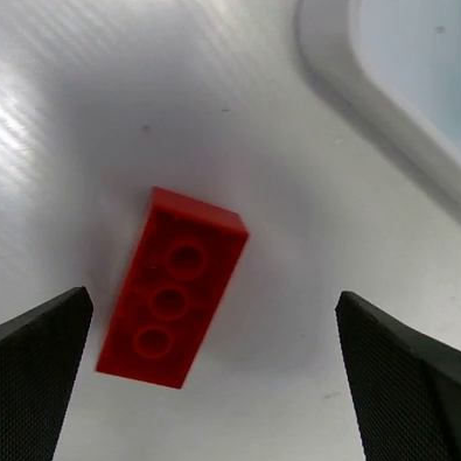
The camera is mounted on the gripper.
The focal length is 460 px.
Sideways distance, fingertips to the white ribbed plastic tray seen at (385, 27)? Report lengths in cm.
Right 5.3 centimeters
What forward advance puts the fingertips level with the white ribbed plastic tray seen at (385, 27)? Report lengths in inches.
2.3 inches
